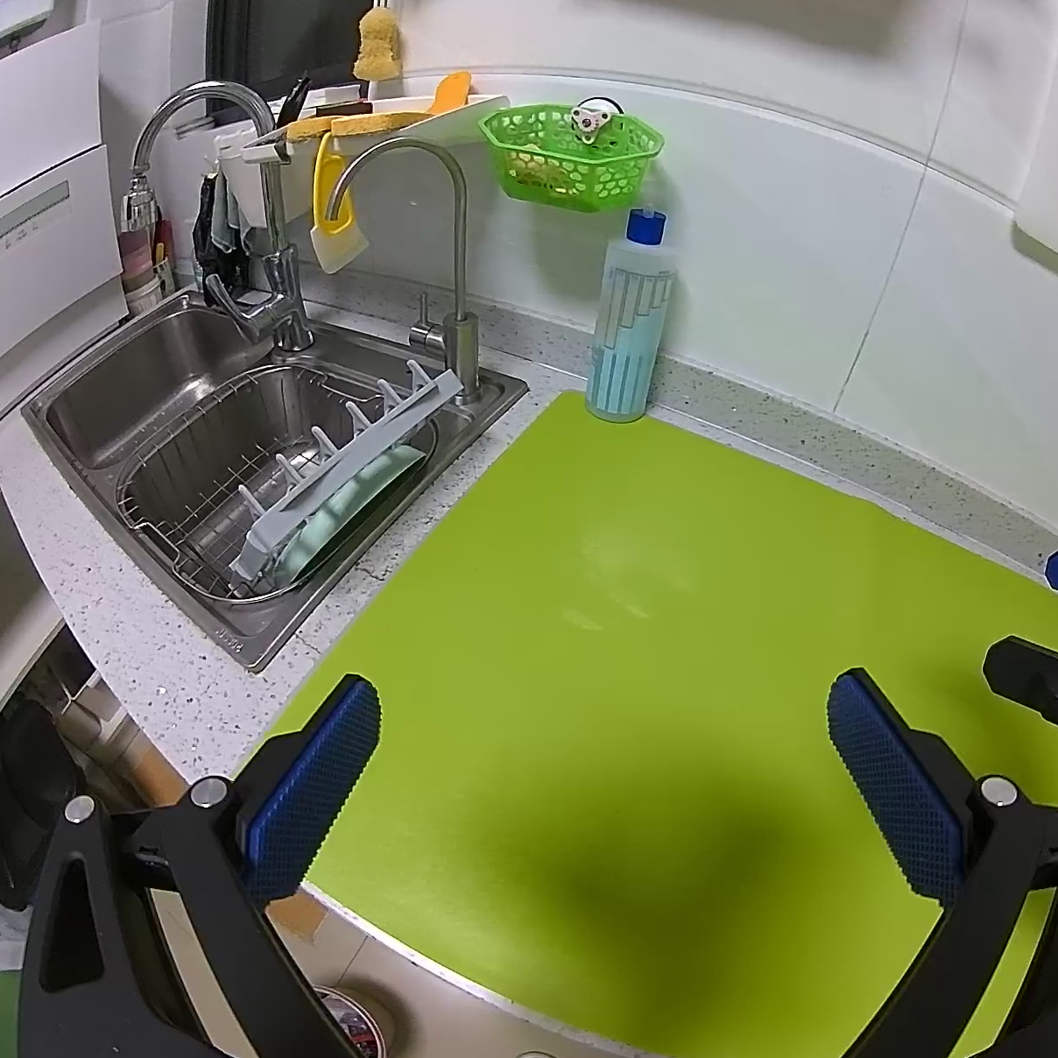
Q1. So the gripper opens to 3.5 centimeters. Is the blue-capped bottle too wide for it? Answer yes or no.
A1. Yes

Q2. how far and which way, in camera directions (left/right, up/down, forward/back), is the green basket at (544,164) from the blue-capped bottle at (641,274)?
A2. 7.9 centimeters to the left, 6.9 centimeters up, 7.2 centimeters back

